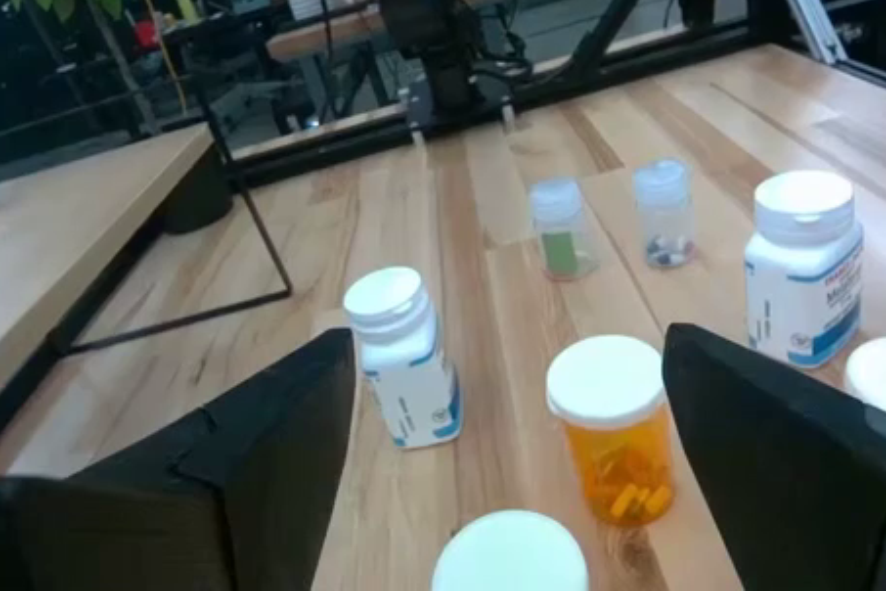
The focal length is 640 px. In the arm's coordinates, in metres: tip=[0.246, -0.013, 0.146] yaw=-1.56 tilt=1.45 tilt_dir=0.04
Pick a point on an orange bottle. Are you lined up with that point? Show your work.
Orange bottle: pixel (607, 388)
Spot straight below the gripper: below the image
Gap right in the image ≈ 0.024 m
Gap up in the image ≈ 0.093 m
Image right, in the arm's axes = (cos(yaw), sin(yaw)) = (cos(-1.56), sin(-1.56)) = (0.011, -1.000)
Image up, in the arm's axes = (-sin(yaw), cos(yaw)) = (1.000, 0.011)
Move = gap right × image right + gap up × image up = 0.024 × (0.011, -1.000) + 0.093 × (1.000, 0.011) = (0.093, -0.023) m
Target = tip + move = (0.246, -0.013) + (0.093, -0.023) = (0.339, -0.036) m
Length of the move = √(0.093² + (-0.023)²) = 0.096 m
Lined up (within 0.02 m)? 0.096 ≥ 0.02, so no
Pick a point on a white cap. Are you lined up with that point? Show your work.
White cap: pixel (511, 552)
Spot straight below the gripper: below the image
Gap right in the image ≈ -0.017 m
Gap up in the image ≈ 0.034 m
Image right, in the arm's axes = (cos(yaw), sin(yaw)) = (cos(-1.56), sin(-1.56)) = (0.011, -1.000)
Image up, in the arm's axes = (-sin(yaw), cos(yaw)) = (1.000, 0.011)
Move = gap right × image right + gap up × image up = -0.017 × (0.011, -1.000) + 0.034 × (1.000, 0.011) = (0.034, 0.017) m
Target = tip + move = (0.246, -0.013) + (0.034, 0.017) = (0.280, 0.004) m
Length of the move = √(0.034² + 0.017²) = 0.038 m
Lined up (within 0.02 m)? 0.038 ≥ 0.02, so no
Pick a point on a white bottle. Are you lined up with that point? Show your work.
White bottle: pixel (411, 374)
Spot straight below the gripper: below the image
Gap right in the image ≈ -0.058 m
Gap up in the image ≈ 0.149 m
Image right, in the arm's axes = (cos(yaw), sin(yaw)) = (cos(-1.56), sin(-1.56)) = (0.011, -1.000)
Image up, in the arm's axes = (-sin(yaw), cos(yaw)) = (1.000, 0.011)
Move = gap right × image right + gap up × image up = -0.058 × (0.011, -1.000) + 0.149 × (1.000, 0.011) = (0.148, 0.060) m
Target = tip + move = (0.246, -0.013) + (0.148, 0.060) = (0.394, 0.047) m
Length of the move = √(0.148² + 0.060²) = 0.160 m
Lined up (within 0.02 m)? 0.160 ≥ 0.02, so no
